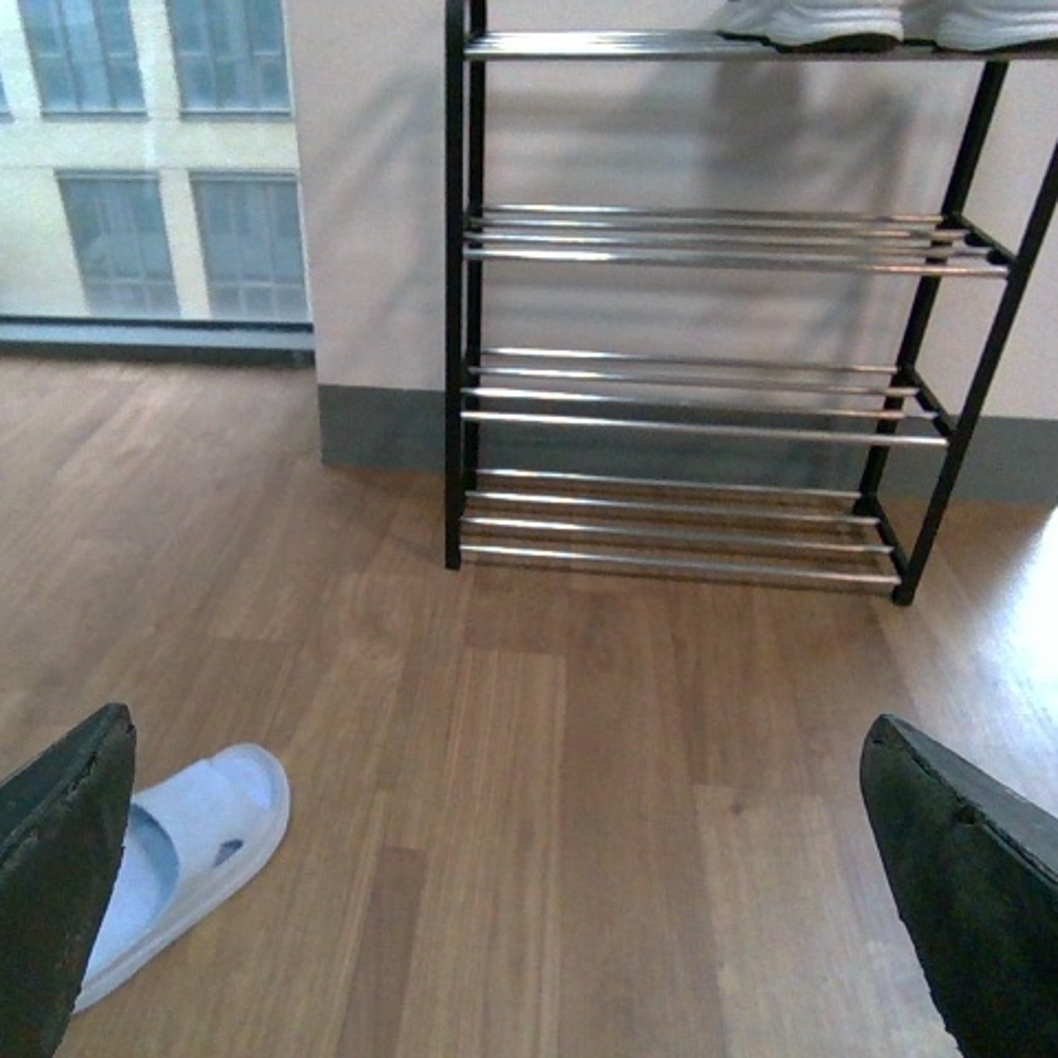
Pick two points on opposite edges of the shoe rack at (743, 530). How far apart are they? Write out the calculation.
True size ≈ 49.0 cm
Edges: (446, 301), (1019, 301)
Size in the image = 1019 - 446 = 573 px
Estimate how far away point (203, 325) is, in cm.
163.0
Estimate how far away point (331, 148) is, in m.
0.98
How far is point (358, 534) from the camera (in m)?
1.05
